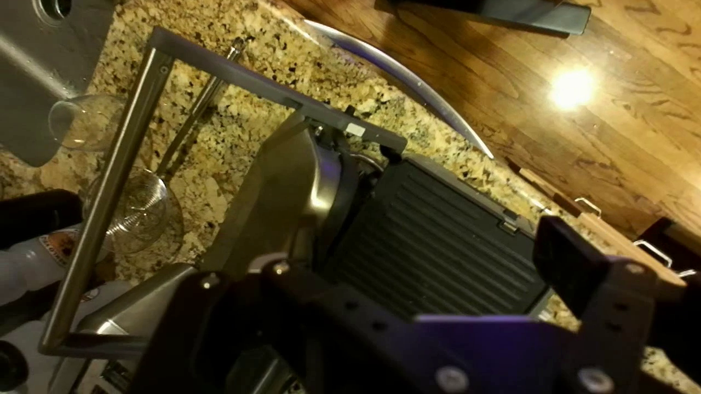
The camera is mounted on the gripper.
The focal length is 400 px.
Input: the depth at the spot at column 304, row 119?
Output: approximately 37 centimetres
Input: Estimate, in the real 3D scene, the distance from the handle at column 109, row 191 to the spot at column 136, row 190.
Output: approximately 39 centimetres
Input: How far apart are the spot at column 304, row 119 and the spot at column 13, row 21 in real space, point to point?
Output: approximately 103 centimetres
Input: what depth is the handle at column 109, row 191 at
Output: approximately 32 centimetres
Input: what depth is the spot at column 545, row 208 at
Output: approximately 53 centimetres
